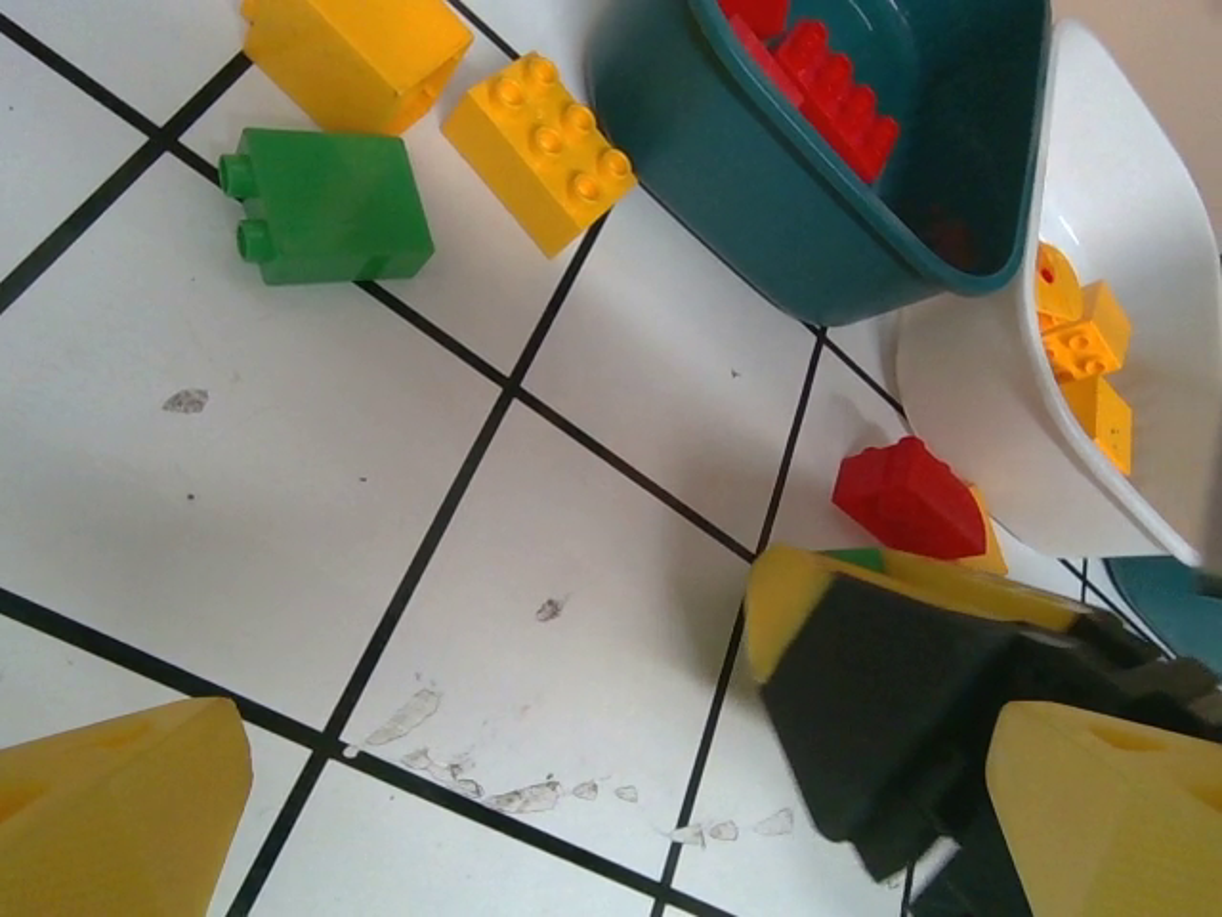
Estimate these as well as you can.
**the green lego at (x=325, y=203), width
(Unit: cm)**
4.1 centimeters

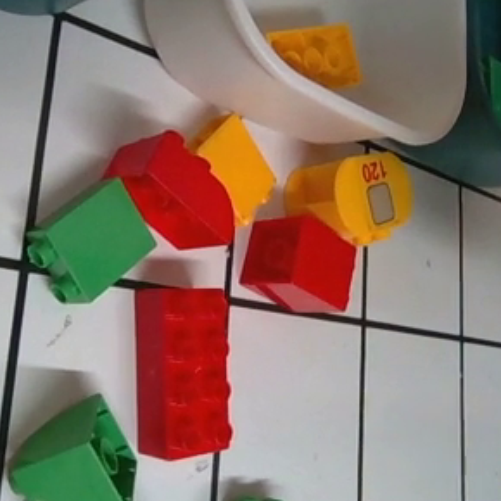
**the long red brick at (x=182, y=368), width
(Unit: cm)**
3.6 centimeters

